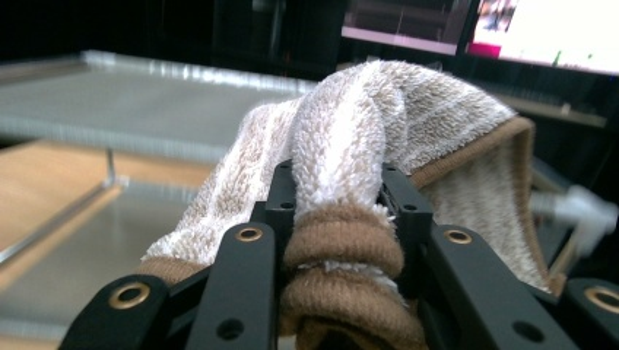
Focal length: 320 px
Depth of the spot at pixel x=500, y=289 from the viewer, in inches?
2.2 inches.
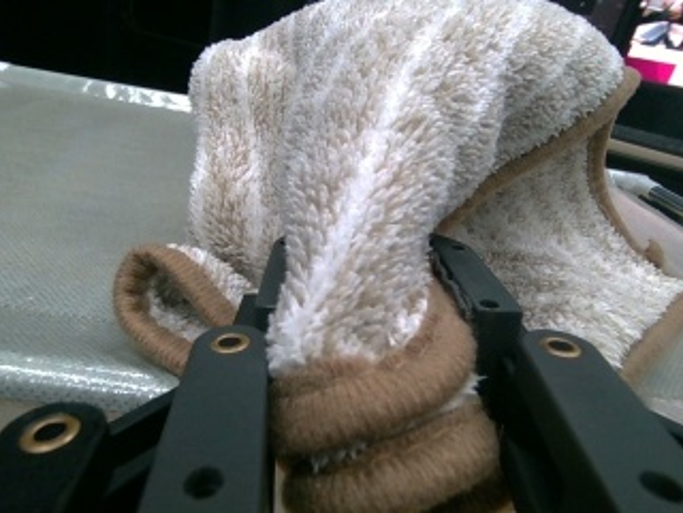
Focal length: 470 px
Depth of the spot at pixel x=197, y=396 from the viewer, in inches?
2.4 inches.
